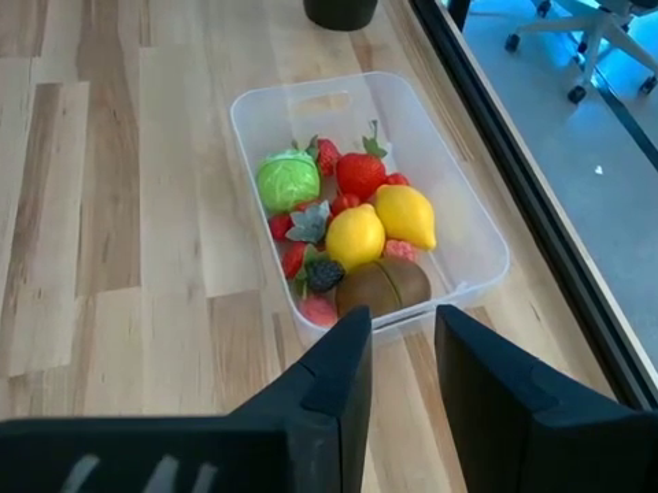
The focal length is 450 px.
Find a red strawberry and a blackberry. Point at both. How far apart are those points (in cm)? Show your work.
Red strawberry: at (278, 221), depth: about 34.0 cm
Blackberry: at (324, 269), depth: about 31.1 cm
Gap in the image plane: about 5.1 cm
Depth gap = 34.0 - 31.1 = 2.9 cm
Distance = sqrt(gap in the image plane^2 + depth gap^2) = sqrt(5.1^2 + 2.9^2) = 5.9 cm
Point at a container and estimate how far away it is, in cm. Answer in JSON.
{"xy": [329, 108], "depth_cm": 40.1}
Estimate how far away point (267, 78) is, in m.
0.45
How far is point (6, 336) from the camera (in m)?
0.29
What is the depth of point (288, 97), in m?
0.37
